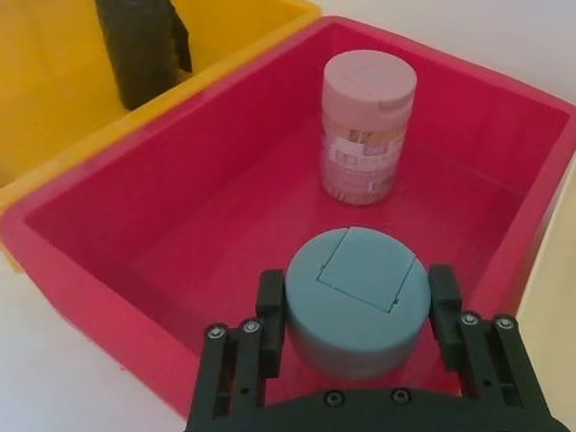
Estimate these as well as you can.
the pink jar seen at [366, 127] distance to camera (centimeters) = 25.4
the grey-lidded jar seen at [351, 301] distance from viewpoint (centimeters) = 16.6
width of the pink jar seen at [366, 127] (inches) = 1.8
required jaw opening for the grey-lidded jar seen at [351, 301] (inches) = 1.9
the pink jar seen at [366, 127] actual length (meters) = 0.089
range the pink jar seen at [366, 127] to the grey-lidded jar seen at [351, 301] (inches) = 4.4
